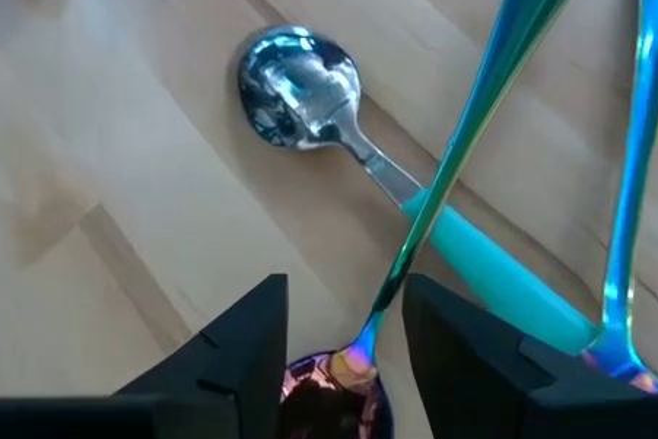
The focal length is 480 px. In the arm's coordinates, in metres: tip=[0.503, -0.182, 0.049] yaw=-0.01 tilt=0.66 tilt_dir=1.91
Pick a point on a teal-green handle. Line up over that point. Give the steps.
Teal-green handle: at (489, 269)
Going straight down, the gripper lands at: (381, 312)
Offset right in the image ≈ 0.033 m
Offset up in the image ≈ 0.011 m
Image right, in the arm's axes = (cos(yaw), sin(yaw)) = (cos(-0.01), sin(-0.01)) = (1.000, -0.010)
Image up, in the arm's axes = (-sin(yaw), cos(yaw)) = (0.010, 1.000)
Move = offset right × image right + offset up × image up = 0.033 × (1.000, -0.010) + 0.011 × (0.010, 1.000) = (0.033, 0.011) m
Target = tip + move = (0.503, -0.182) + (0.033, 0.011) = (0.536, -0.171) m
Length of the move = √(0.033² + 0.011²) = 0.035 m
Already lined up (within 0.02 m)? 0.035 ≥ 0.02, so no
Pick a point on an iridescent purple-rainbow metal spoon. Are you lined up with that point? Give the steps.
Iridescent purple-rainbow metal spoon: at (467, 149)
Going straight down, the gripper lands at: (381, 312)
Offset right in the image ≈ 0.030 m
Offset up in the image ≈ 0.049 m
Image right, in the arm's axes = (cos(yaw), sin(yaw)) = (cos(-0.01), sin(-0.01)) = (1.000, -0.010)
Image up, in the arm's axes = (-sin(yaw), cos(yaw)) = (0.010, 1.000)
Move = offset right × image right + offset up × image up = 0.030 × (1.000, -0.010) + 0.049 × (0.010, 1.000) = (0.030, 0.049) m
Target = tip + move = (0.503, -0.182) + (0.030, 0.049) = (0.533, -0.133) m
Length of the move = √(0.030² + 0.049²) = 0.057 m
Lined up (within 0.02 m)? 0.057 ≥ 0.02, so no
